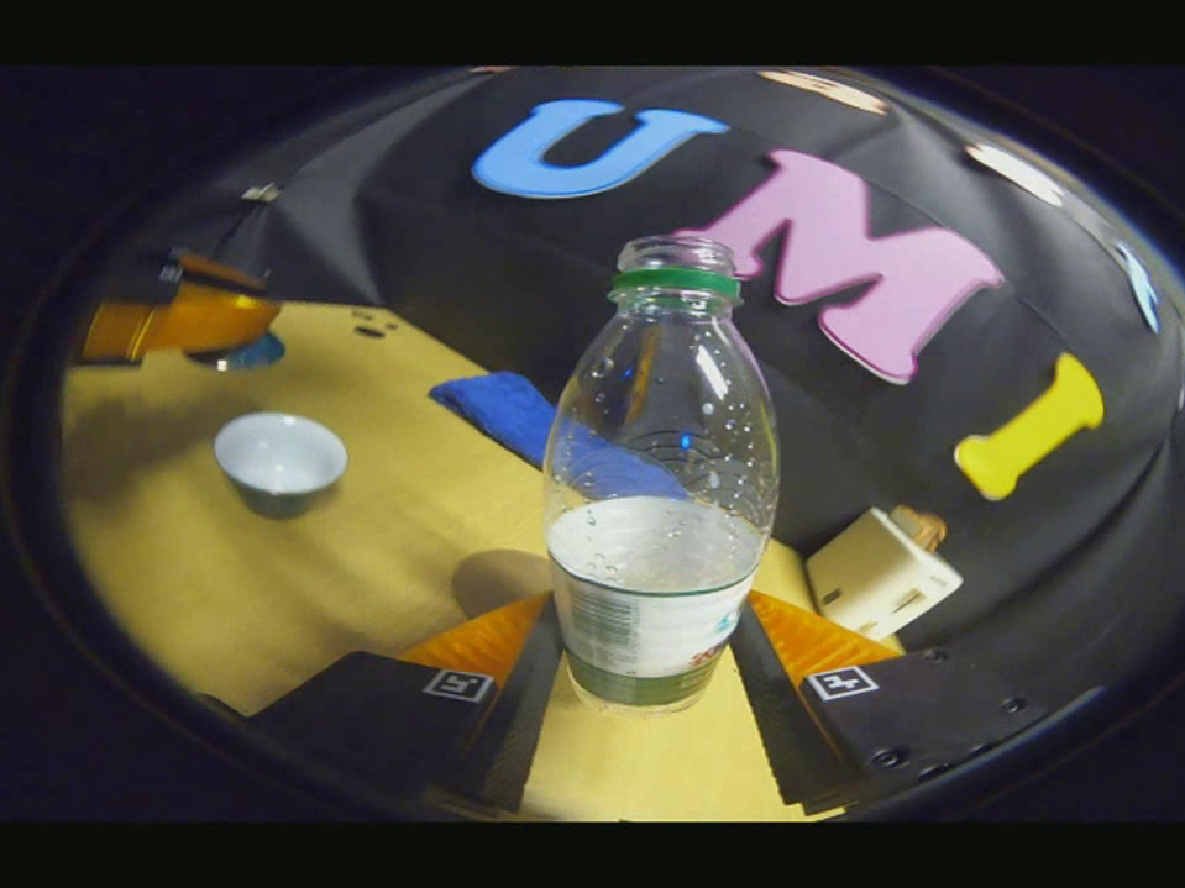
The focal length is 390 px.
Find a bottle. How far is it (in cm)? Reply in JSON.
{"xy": [661, 455], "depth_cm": 9.1}
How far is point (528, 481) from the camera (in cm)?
36.7
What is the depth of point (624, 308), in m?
0.10
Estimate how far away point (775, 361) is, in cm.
50.8
